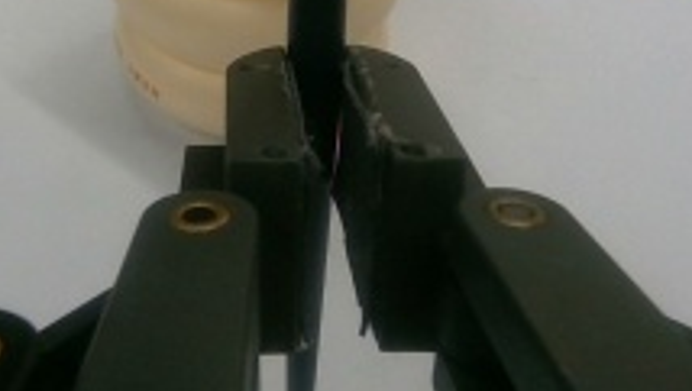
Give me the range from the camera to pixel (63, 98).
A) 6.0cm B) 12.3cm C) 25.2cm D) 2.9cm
C
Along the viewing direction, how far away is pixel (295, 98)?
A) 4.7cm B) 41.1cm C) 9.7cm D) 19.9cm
C
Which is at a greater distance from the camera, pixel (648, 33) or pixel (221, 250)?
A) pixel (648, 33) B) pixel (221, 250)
A
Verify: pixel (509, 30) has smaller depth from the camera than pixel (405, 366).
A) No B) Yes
A
